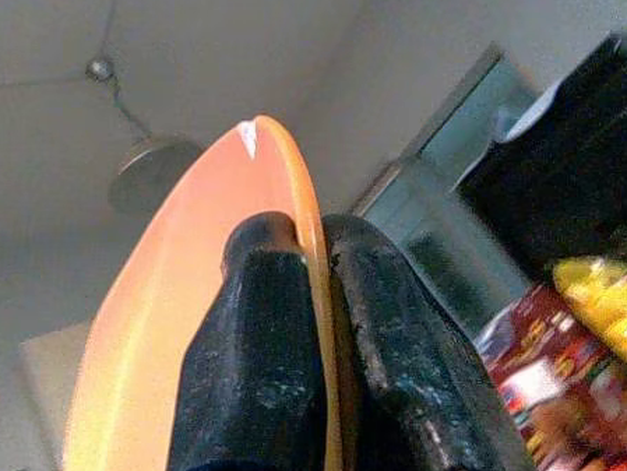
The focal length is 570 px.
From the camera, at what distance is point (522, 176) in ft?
2.960

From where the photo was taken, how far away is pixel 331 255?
8.1 centimetres

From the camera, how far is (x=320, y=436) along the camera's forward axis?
6.2 centimetres

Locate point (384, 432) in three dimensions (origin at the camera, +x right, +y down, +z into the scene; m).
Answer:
(0.007, 0.020, 0.061)

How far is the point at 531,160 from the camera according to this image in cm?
89.4

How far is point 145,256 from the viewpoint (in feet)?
0.743

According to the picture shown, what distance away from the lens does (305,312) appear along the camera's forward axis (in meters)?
0.067

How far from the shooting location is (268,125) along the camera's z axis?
0.125 metres

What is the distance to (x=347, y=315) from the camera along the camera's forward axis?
70 millimetres

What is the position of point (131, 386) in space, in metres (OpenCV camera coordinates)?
(-0.069, 0.057, 0.214)

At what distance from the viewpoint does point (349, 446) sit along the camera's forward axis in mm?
66

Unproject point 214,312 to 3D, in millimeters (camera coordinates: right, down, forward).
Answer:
(-12, 9, 69)
